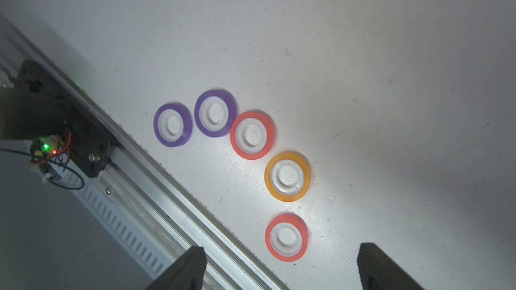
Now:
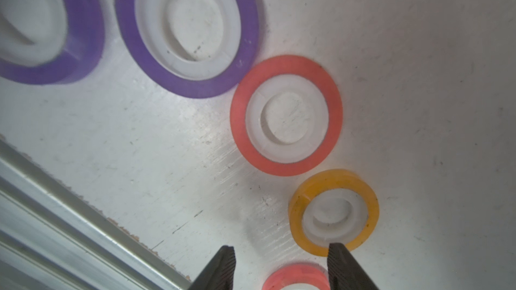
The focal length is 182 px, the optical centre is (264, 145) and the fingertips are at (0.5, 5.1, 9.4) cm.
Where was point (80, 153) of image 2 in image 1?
[185, 170]
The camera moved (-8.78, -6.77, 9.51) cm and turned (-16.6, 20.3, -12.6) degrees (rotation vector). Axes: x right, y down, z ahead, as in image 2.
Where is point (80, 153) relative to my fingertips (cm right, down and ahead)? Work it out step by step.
In image 1: (185, 170)
Lens distortion: small
Corrected for the turn = (185, 170) rotated by (16.6, -20.3, 12.6) degrees = (89, 84)
Parallax in y = 84 − 153 = -69 px
Pixels from centre = 84 − 145 = -61 px
Depth = (focal length × move down − pixels from centre × move ahead) / parallax = (182 × (-6.77) − (-61) × 9.51) / (-69) = (-1232.14 − (-580.11)) / (-69) = -652.03 / (-69) = 9.4 cm
Right of the camera = (x − centre x) × depth / focal length = (80 − 264) × 9.4 / 182 = -9.5 cm
Down from the camera = (y − centre y) × depth / focal length = (153 − 145) × 9.4 / 182 = 0.4 cm
From the fingertips = (right, down, depth) − fingertips = (-9.5, 0.4, 9.4) − (0.5, 5.1, 9.4) = (-10.0, -4.7, 0.0) cm
Between the fingers? no
